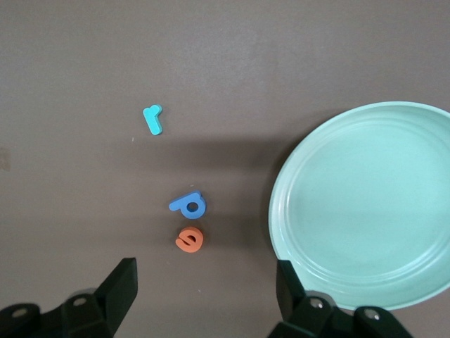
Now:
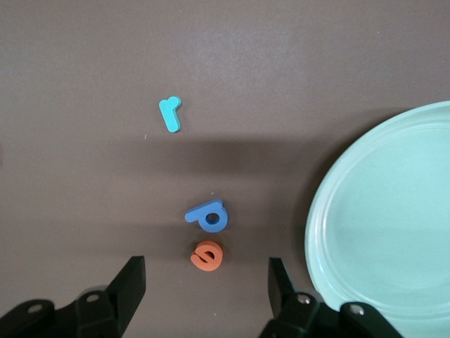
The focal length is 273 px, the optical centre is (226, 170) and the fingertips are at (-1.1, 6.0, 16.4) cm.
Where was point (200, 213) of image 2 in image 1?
[181, 203]
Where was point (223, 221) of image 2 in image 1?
[202, 209]
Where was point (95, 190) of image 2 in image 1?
[91, 187]
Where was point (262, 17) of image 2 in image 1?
[226, 37]
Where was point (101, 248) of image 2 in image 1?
[98, 239]
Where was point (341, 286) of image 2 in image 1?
[304, 261]
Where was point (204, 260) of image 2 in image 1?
[187, 243]
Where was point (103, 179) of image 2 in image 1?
[98, 177]
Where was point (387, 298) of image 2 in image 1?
[343, 269]
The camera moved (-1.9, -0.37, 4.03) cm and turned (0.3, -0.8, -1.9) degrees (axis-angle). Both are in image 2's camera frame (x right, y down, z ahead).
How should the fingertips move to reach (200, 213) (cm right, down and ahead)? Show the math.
Match in image 1: (181, 203)
Lens distortion: small
With the camera's turn undone = (181, 203) rotated by (-0.3, 0.8, 1.9) degrees = (184, 203)
Shift in x = 184 - 200 = -16 px
Pixels from centre = 184 - 226 = -42 px
Depth = (focal length · move right - pixels from centre · move ahead) / shift = (273 · (-1.9) - (-42) · 4.03) / (-16) = (-518.7 - (-169.26)) / (-16) = -349.44 / (-16) = 21.8 cm
Right of the camera = (x - centre x) · depth / focal length = (200 - 226) · 21.8 / 273 = -2.1 cm
Down from the camera = (y - centre y) · depth / focal length = (213 - 170) · 21.8 / 273 = 3.4 cm
Offset = (right, down, depth) - fingertips = (-2.1, 3.4, 21.8) - (-1.1, 6.0, 16.4) = (-1.0, -2.6, 5.4) cm
Between the fingers? no
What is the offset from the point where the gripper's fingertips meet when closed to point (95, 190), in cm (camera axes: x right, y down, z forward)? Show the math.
Match in image 1: (91, 187)
Lens distortion: small
With the camera's turn undone = (91, 187) rotated by (-0.3, 0.8, 1.9) degrees = (95, 184)
Shift in y = 184 - 190 = -6 px, too small to triangulate
Depth by eye ≈ 23.7 cm
Right of the camera = (x - centre x) · depth / focal length = (95 - 226) · 23.7 / 273 = -11.4 cm
Down from the camera = (y - centre y) · depth / focal length = (190 - 170) · 23.7 / 273 = 1.7 cm
Offset = (right, down, depth) - fingertips = (-11.4, 1.7, 23.7) - (-1.1, 6.0, 16.4) = (-10.3, -4.3, 7.3) cm
Between the fingers? no
